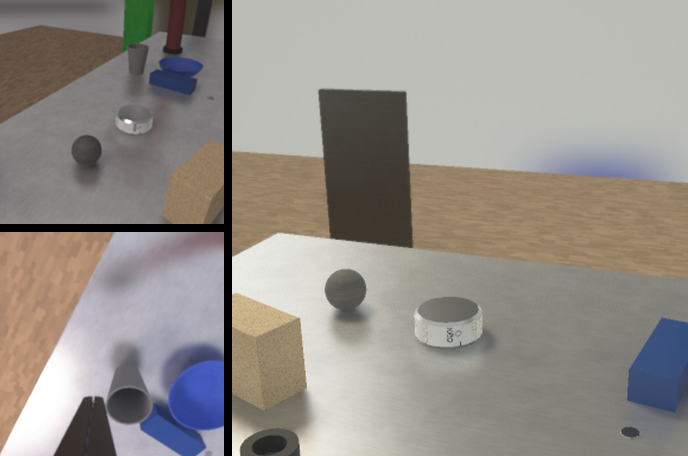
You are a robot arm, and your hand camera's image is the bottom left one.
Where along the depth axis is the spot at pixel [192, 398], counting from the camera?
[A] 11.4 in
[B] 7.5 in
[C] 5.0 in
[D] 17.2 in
D

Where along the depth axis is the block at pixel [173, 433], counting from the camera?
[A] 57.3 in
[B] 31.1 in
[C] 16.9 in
C

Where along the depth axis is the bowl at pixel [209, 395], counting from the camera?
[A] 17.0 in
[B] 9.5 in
A

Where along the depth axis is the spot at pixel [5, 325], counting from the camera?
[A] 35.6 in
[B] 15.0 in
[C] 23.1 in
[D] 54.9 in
D

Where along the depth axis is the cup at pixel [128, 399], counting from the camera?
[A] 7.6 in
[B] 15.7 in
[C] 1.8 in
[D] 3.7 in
B

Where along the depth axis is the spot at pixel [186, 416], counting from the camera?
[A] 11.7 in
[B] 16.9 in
B

